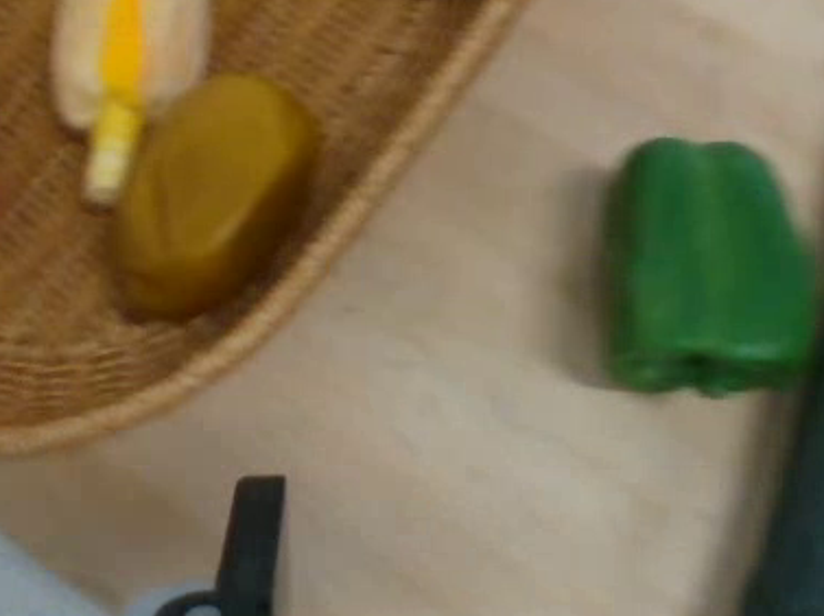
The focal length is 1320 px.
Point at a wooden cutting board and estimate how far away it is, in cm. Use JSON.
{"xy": [519, 525], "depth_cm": 46.4}
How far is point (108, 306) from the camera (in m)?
0.49
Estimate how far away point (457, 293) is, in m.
0.48
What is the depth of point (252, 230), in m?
0.44
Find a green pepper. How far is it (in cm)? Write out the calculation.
Pixel: (713, 315)
Opposite edges: (710, 145), (710, 394)
Apparent span = 394 - 145 = 249 px
Physical span ≈ 8.1 cm
Distance = focal length * physical span / apparent span = 1320 * 8.1 / 249 = 42.9 cm
